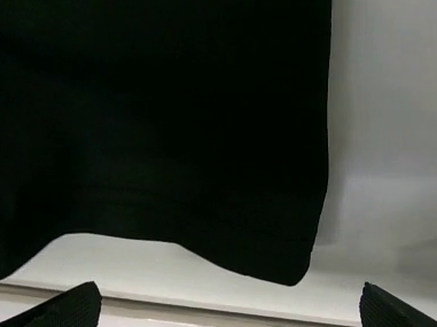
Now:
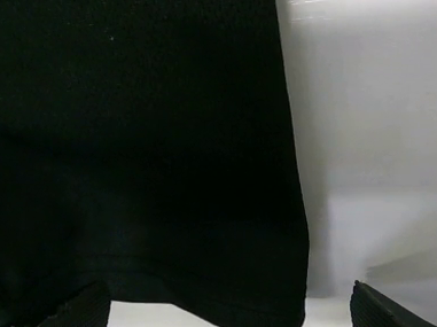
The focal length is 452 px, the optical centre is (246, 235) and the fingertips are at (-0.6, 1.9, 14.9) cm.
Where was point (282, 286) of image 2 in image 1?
[295, 230]
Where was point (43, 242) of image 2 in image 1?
[40, 168]
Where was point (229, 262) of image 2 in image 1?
[239, 203]
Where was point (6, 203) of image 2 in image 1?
[2, 122]
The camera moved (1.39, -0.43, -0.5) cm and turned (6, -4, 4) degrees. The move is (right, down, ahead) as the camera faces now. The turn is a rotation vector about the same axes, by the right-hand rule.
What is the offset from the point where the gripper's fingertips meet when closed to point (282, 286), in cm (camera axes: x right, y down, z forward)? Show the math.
In image 1: (295, 230)
Lens distortion: small
With the camera's turn undone = (295, 230) rotated by (-6, 4, -4) degrees = (329, 273)
Shift in x = 329 - 282 = 47 px
Pixels from centre = 329 - 246 = 83 px
Depth = (focal length × move right - pixels from centre × move ahead) / shift = (452 × 1.39 - 83 × (-0.5)) / 47 = (628.28 - (-41.5)) / 47 = 669.78 / 47 = 14.3 cm
Right of the camera = (x - centre x) × depth / focal length = (282 - 246) × 14.3 / 452 = 1.1 cm
Down from the camera = (y - centre y) × depth / focal length = (286 - 235) × 14.3 / 452 = 1.6 cm
From the fingertips = (right, down, depth) - fingertips = (1.1, 1.6, 14.3) - (-0.6, 1.9, 14.9) = (1.7, -0.3, -0.6) cm
Is that point where the fingertips would close? yes
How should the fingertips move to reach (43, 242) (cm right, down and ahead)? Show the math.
In image 1: (40, 168)
Lens distortion: small
With the camera's turn undone = (40, 168) rotated by (-6, 4, -4) degrees = (76, 230)
Shift in x = 76 - 43 = 33 px
Pixels from centre = 76 - 246 = -170 px
Depth = (focal length × move right - pixels from centre × move ahead) / shift = (452 × 1.39 - (-170) × (-0.5)) / 33 = (628.28 - 85) / 33 = 543.28 / 33 = 16.5 cm
Right of the camera = (x - centre x) × depth / focal length = (43 - 246) × 16.5 / 452 = -7.4 cm
Down from the camera = (y - centre y) × depth / focal length = (242 - 235) × 16.5 / 452 = 0.3 cm
From the fingertips = (right, down, depth) - fingertips = (-7.4, 0.3, 16.5) - (-0.6, 1.9, 14.9) = (-6.8, -1.6, 1.6) cm
Is that point where the fingertips would close? no
